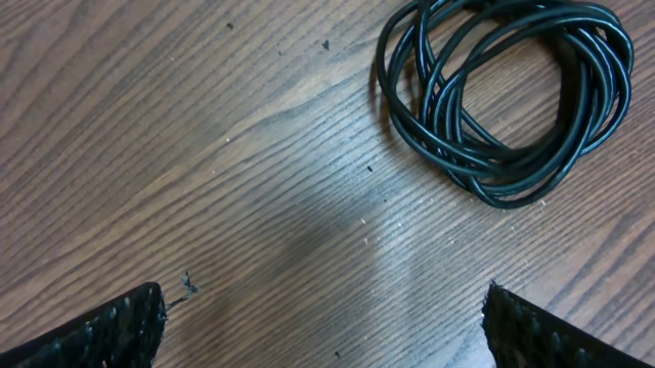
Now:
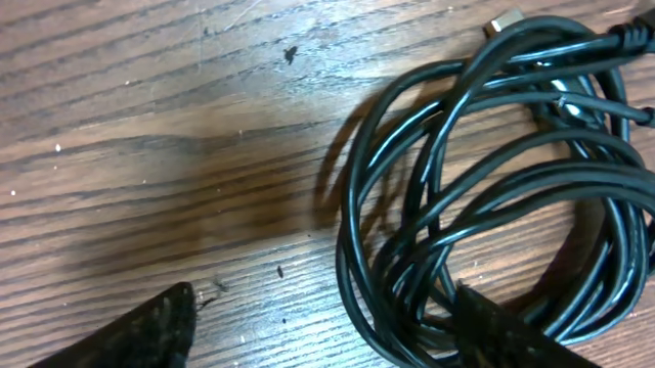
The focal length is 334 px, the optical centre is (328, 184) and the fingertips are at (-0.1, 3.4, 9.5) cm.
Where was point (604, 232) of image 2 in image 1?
[578, 58]
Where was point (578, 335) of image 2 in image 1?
[594, 141]
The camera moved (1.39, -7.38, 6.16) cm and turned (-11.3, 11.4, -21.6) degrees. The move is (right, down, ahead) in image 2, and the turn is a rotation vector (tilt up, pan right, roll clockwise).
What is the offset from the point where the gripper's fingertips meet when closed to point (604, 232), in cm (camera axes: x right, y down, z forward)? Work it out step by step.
Match in image 1: (578, 58)
Lens distortion: small
Corrected for the turn = (578, 58) rotated by (11.3, -11.4, 21.6) degrees = (537, 87)
Parallax in y = 87 - 232 = -145 px
Pixels from centre = 87 - 184 = -97 px
Depth = (focal length * move down - pixels from centre * move ahead) / parallax = (334 * (-7.38) - (-97) * 6.16) / (-145) = (-2464.92 - (-597.52)) / (-145) = -1867.4 / (-145) = 12.9 cm
Right of the camera = (x - centre x) * depth / focal length = (604 - 328) * 12.9 / 334 = 10.7 cm
Down from the camera = (y - centre y) * depth / focal length = (232 - 184) * 12.9 / 334 = 1.9 cm
From the fingertips = (right, down, depth) - fingertips = (10.7, 1.9, 12.9) - (-0.1, 3.4, 9.5) = (10.8, -1.5, 3.4) cm
Between the fingers? no
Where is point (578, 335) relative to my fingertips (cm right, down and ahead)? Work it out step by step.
Match in image 1: (594, 141)
Lens distortion: small
Corrected for the turn = (594, 141) rotated by (11.3, -11.4, 21.6) degrees = (512, 163)
Parallax in y = 163 - 335 = -172 px
Pixels from centre = 163 - 184 = -21 px
Depth = (focal length * move down - pixels from centre * move ahead) / parallax = (334 * (-7.38) - (-21) * 6.16) / (-172) = (-2464.92 - (-129.36)) / (-172) = -2335.56 / (-172) = 13.6 cm
Right of the camera ~ 10.4 cm
Down from the camera ~ 6.2 cm
From the fingertips = (right, down, depth) - fingertips = (10.4, 6.2, 13.6) - (-0.1, 3.4, 9.5) = (10.5, 2.8, 4.1) cm
Between the fingers? no
